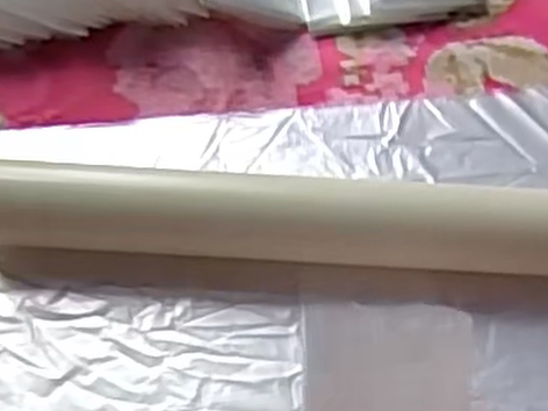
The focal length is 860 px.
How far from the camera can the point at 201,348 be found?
1.273ft

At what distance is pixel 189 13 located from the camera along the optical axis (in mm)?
491

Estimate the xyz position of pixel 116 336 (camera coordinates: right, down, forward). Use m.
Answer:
(-0.069, 0.059, 0.394)

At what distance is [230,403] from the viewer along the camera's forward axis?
373 mm

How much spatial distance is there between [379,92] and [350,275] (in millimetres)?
113

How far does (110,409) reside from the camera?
14.71 inches

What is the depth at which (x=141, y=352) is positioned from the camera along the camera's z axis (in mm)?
389

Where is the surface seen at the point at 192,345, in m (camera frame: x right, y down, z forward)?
(-0.036, 0.063, 0.389)

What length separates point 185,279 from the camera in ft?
1.328

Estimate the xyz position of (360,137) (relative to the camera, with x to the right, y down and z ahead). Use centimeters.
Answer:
(4.5, -3.5, 44.3)

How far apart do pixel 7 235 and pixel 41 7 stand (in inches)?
5.46

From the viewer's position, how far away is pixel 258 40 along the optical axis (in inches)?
19.09

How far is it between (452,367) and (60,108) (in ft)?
0.863

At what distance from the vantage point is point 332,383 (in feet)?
0.961

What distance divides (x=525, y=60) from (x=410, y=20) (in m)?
0.068

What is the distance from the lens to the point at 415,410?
11.69 inches
